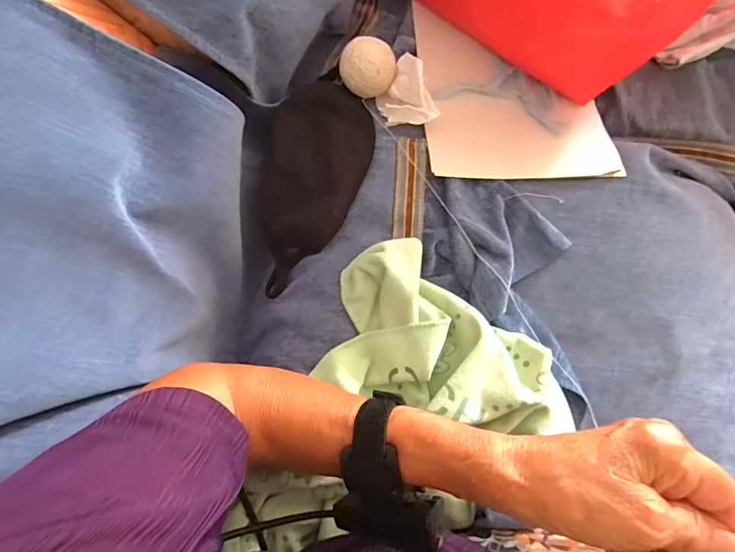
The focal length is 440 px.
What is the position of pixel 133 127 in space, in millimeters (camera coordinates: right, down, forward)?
(-192, -122, 355)

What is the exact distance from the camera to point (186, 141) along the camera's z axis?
37.3 cm

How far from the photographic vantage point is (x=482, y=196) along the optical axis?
1.358ft

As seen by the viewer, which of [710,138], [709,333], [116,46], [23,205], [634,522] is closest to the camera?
[634,522]

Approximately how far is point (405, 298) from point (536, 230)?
14.5 centimetres

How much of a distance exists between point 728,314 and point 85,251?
57.2 centimetres

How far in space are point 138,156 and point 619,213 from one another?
0.436m

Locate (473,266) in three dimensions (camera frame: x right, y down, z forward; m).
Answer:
(0.094, -0.009, 0.391)

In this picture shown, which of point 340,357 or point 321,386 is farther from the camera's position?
point 340,357

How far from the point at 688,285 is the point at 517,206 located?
0.179 meters

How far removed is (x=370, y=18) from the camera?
0.494 m

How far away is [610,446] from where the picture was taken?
0.730 ft

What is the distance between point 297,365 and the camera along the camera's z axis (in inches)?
15.74

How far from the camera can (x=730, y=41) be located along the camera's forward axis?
46.3 cm

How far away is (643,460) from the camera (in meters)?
0.216

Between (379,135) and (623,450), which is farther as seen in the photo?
(379,135)

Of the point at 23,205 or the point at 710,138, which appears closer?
the point at 23,205

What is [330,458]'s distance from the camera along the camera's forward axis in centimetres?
28.2

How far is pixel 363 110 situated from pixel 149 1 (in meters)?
0.207

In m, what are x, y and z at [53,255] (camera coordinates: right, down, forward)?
(-0.225, -0.015, 0.313)

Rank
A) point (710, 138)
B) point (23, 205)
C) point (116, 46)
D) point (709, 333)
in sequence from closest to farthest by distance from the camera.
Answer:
point (23, 205)
point (116, 46)
point (709, 333)
point (710, 138)

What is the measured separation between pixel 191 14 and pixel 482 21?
0.928 feet

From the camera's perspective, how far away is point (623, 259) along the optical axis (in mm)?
415
